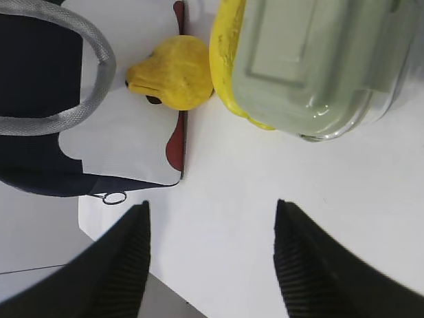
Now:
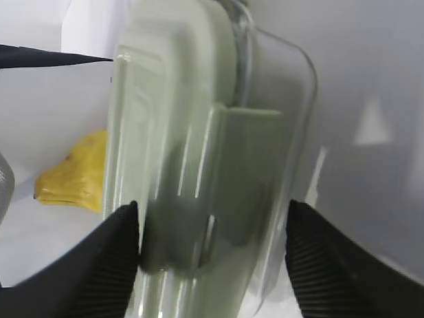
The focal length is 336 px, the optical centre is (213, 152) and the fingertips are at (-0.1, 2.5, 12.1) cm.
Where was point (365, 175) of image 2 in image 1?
out of view
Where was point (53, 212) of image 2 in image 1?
[132, 106]
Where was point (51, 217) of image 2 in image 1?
[131, 111]
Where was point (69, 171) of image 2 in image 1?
[156, 62]
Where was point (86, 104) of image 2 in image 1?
[155, 22]
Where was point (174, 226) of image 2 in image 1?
out of view
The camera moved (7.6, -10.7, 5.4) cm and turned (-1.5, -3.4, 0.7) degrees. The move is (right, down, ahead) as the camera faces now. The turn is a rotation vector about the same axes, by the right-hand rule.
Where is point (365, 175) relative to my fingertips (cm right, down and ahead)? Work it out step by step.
Same point in image 1: out of view, so can't triangulate
Estimated depth ≈ 11.0 cm
Right of the camera = (x - centre x) × depth / focal length = (365 - 213) × 11.0 / 336 = 5.0 cm
Down from the camera = (y - centre y) × depth / focal length = (175 - 152) × 11.0 / 336 = 0.8 cm
From the fingertips = (right, down, depth) - fingertips = (5.0, 0.8, 11.0) - (-0.1, 2.5, 12.1) = (5.1, -1.7, -1.1) cm
Would the fingertips close on that exact spot? no
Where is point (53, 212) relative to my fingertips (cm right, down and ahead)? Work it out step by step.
Same point in image 1: (132, 106)
Lens distortion: small
With the camera's turn undone = (132, 106) rotated by (1.5, 3.4, -0.7) degrees = (152, 98)
Shift in y = 98 - 212 = -114 px
Pixels from centre = 98 - 152 = -54 px
Depth = (focal length × move down - pixels from centre × move ahead) / shift = (336 × (-10.7) - (-54) × 5.4) / (-114) = (-3595.2 - (-291.6)) / (-114) = -3303.6 / (-114) = 29.0 cm
Right of the camera = (x - centre x) × depth / focal length = (53 - 213) × 29.0 / 336 = -13.8 cm
Down from the camera = (y - centre y) × depth / focal length = (212 - 152) × 29.0 / 336 = 5.2 cm
From the fingertips = (right, down, depth) - fingertips = (-13.8, 5.2, 29.0) - (-0.1, 2.5, 12.1) = (-13.7, 2.7, 16.9) cm
Would the fingertips close on that exact spot? no
